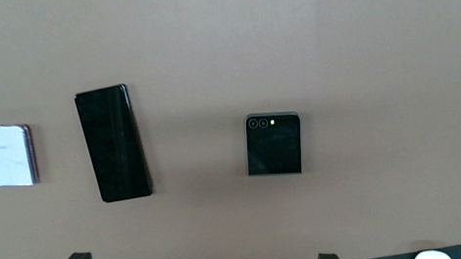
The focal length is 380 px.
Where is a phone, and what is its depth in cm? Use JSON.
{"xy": [105, 110], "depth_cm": 50.8}
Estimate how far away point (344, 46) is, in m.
0.483
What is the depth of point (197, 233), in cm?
54.7
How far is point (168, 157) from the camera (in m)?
0.525
